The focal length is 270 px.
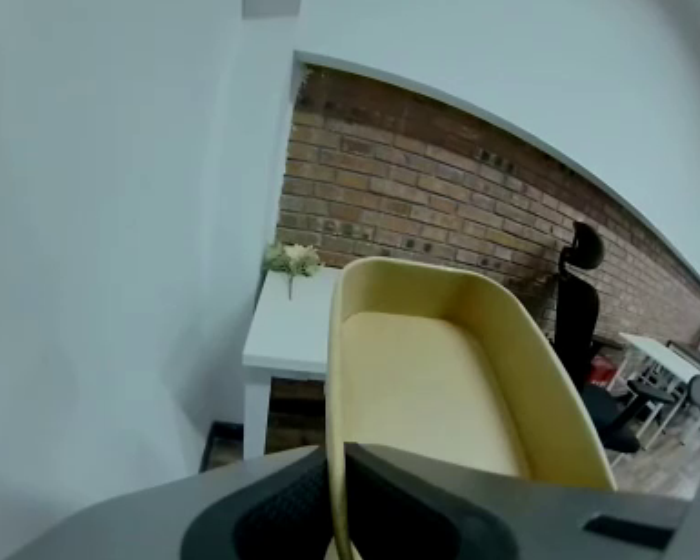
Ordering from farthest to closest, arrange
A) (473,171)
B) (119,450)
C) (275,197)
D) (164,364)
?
(473,171)
(275,197)
(164,364)
(119,450)

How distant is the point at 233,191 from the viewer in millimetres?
724

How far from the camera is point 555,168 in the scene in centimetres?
107.4

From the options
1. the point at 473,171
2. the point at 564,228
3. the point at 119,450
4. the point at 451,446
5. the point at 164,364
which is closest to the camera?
the point at 451,446

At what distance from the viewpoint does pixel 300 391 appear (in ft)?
3.972

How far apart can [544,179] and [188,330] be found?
4.895 ft

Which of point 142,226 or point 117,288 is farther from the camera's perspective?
point 142,226

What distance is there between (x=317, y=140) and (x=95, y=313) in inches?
33.13

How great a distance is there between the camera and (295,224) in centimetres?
97.2

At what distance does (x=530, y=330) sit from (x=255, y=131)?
777 millimetres

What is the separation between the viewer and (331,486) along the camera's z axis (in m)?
0.082

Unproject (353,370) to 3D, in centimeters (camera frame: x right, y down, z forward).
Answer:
(0.2, 5.3, 15.5)

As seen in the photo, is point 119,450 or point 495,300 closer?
point 495,300

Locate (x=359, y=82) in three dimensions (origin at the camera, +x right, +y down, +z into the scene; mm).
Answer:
(39, -679, 854)

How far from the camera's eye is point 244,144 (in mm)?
690

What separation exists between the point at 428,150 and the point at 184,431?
1234mm

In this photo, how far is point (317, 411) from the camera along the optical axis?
1.254 metres

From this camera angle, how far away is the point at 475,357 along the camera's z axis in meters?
0.176

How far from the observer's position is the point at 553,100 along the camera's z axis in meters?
0.839

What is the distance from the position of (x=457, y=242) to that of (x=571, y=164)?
630 millimetres

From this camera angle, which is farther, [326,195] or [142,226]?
[326,195]

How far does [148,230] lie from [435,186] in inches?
37.36

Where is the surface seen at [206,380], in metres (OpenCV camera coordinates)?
(-0.509, 0.352, 0.854)
